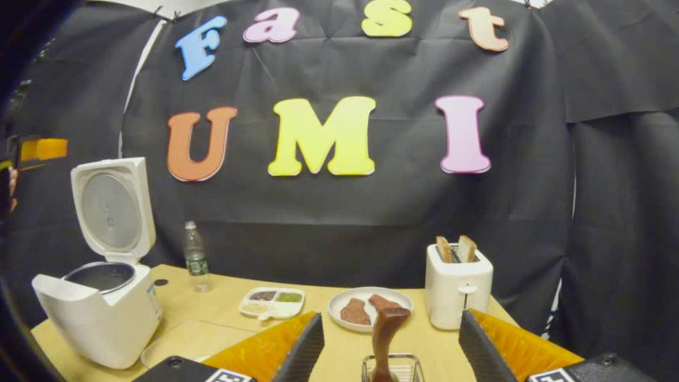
Checking: how far is the brown wooden spoon seen at (384, 348) from my camera right now, in inches?
9.0
quick check: the spot at pixel (167, 254) or the spot at pixel (582, 97) closer to cam?
spot at pixel (582, 97)
distance from camera to the spot at pixel (453, 307), in inches?
17.9
Is the spot at pixel (213, 193) more distant from the camera than 50 in?
No
